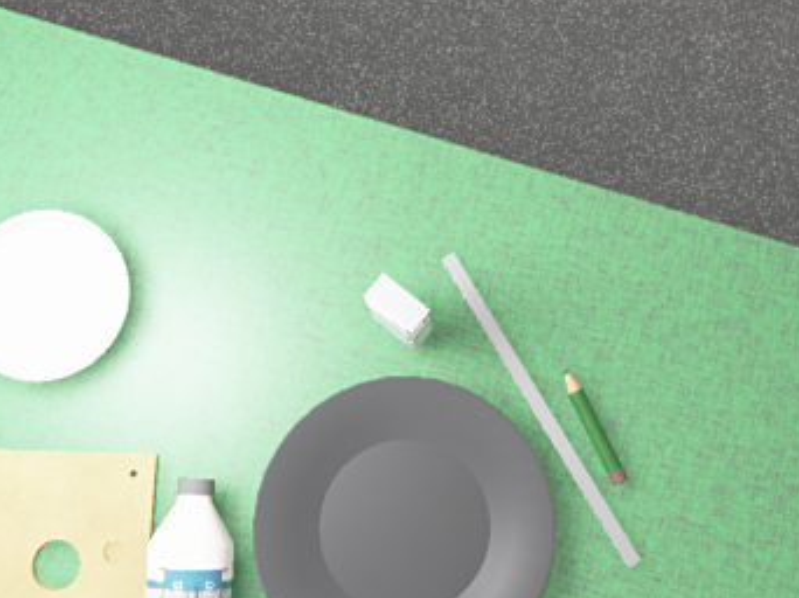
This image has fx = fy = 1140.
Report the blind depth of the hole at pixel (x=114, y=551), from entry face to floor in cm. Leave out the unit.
0.6

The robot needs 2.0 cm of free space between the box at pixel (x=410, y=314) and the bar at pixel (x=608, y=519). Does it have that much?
yes

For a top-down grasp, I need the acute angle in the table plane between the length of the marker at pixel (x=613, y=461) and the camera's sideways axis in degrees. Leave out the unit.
65

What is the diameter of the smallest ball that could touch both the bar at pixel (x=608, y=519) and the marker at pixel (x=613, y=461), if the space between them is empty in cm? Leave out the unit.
1.3

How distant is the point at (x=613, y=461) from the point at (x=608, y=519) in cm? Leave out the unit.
4.8

